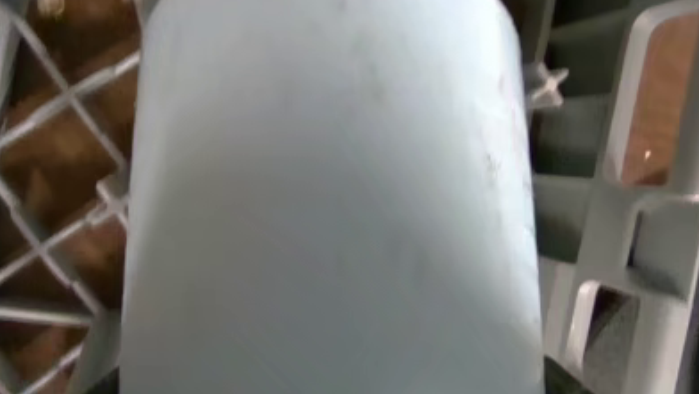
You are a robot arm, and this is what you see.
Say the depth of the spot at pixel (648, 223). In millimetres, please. 186 mm.
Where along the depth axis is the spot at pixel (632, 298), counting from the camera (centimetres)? It's roughly 18.6 cm from the lens.
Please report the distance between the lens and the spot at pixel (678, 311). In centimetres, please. The depth is 17.2 cm.
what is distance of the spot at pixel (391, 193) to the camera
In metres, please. Roughly 0.071 m.
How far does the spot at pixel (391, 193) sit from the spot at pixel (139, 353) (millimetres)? 38 mm
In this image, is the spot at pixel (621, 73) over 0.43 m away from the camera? no
